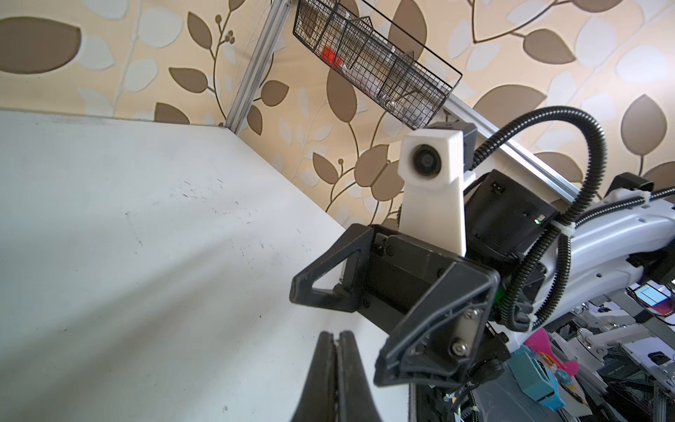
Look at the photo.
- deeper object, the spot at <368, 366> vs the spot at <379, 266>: The spot at <368, 366>
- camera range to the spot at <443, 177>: 5.6 inches
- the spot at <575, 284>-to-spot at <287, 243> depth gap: 6.5 inches
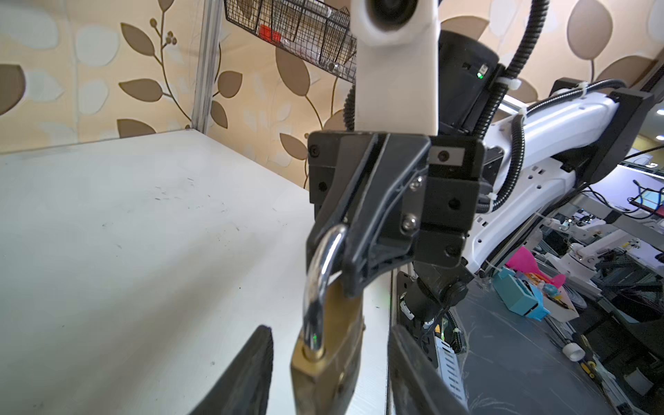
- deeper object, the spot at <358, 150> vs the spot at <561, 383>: The spot at <561, 383>
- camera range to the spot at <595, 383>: 20.0 inches
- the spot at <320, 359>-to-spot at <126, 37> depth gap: 16.8 inches
